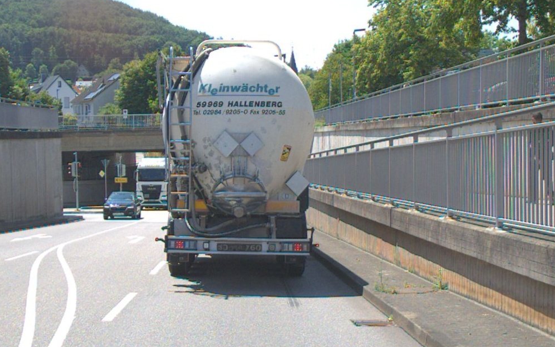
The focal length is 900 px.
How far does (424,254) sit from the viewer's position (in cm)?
1478

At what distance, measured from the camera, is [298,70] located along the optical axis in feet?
48.0

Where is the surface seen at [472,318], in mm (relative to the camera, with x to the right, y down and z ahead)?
(2140, 1515, 9986)

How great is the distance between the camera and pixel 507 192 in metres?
10.6

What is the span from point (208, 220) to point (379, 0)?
30851mm

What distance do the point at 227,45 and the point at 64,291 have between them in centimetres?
467

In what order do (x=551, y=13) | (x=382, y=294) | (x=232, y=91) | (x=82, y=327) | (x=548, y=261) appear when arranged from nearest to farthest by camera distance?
(x=548, y=261)
(x=82, y=327)
(x=382, y=294)
(x=232, y=91)
(x=551, y=13)

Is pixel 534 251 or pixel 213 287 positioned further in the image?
pixel 213 287

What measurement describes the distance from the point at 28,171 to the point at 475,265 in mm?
33303

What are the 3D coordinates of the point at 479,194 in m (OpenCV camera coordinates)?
(2.61, 0.26, 11.81)

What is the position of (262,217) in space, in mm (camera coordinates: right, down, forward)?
(-276, 783, 16934)

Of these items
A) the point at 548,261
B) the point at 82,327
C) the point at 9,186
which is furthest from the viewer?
the point at 9,186

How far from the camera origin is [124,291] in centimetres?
1373

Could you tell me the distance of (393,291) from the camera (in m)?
12.8

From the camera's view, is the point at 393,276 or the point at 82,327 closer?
the point at 82,327

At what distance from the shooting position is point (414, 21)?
1914 inches

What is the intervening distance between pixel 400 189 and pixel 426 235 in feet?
10.2

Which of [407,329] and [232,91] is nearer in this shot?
[407,329]

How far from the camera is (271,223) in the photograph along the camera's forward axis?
14252 mm

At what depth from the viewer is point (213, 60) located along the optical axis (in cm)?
1439

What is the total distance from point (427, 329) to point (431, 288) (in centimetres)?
349

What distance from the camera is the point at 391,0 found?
46888 millimetres

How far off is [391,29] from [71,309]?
121ft
